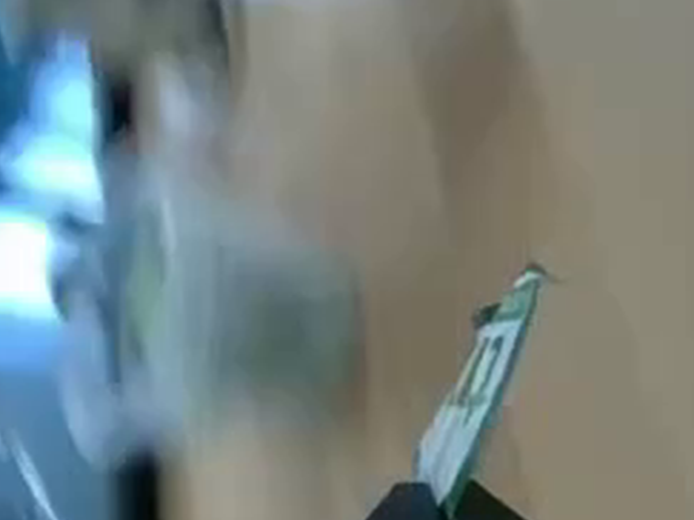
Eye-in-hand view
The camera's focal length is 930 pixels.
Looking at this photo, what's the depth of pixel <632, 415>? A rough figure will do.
Close to 0.24 m.
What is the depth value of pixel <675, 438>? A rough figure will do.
I'd say 0.23 m.
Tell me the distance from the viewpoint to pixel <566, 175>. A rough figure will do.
It's 0.28 m away.
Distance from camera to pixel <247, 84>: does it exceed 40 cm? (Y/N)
Y
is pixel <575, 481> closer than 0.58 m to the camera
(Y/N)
Y
